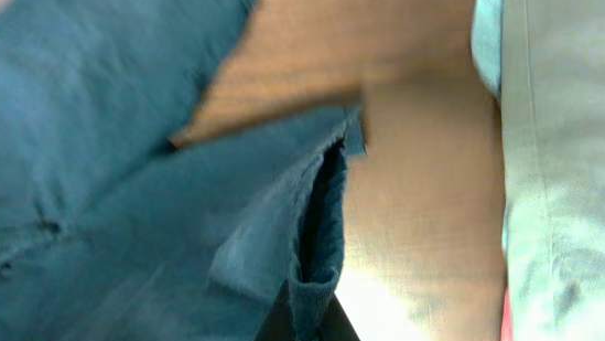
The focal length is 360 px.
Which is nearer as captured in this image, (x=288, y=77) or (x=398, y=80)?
(x=398, y=80)

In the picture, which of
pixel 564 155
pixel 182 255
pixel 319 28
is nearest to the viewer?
pixel 564 155

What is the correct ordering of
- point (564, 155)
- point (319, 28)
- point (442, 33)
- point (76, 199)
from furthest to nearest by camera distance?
point (76, 199) > point (319, 28) > point (442, 33) > point (564, 155)

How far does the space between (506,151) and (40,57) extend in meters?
0.45

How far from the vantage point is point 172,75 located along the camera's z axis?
1.115 ft

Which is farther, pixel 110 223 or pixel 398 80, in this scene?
pixel 110 223

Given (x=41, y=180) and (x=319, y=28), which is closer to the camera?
(x=319, y=28)

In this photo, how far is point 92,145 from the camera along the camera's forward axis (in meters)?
0.36

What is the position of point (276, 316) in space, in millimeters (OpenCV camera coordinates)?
(-5, 29, 70)

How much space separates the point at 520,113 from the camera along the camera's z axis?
241mm

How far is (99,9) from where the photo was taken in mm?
357

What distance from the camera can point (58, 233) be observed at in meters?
0.36

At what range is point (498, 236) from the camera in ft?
0.86

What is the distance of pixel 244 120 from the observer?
319 millimetres

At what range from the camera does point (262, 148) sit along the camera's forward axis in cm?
31.0

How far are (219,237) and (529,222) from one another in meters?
0.24

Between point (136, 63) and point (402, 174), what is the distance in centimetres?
27.2

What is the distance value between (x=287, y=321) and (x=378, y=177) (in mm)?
229

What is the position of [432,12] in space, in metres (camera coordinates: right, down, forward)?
(0.104, -0.125, 0.284)

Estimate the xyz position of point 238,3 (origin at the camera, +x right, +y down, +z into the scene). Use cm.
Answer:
(-5.8, -15.2, 32.7)

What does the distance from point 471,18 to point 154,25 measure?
28.1cm

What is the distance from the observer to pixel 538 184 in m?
0.23

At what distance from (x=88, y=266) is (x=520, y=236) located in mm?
377
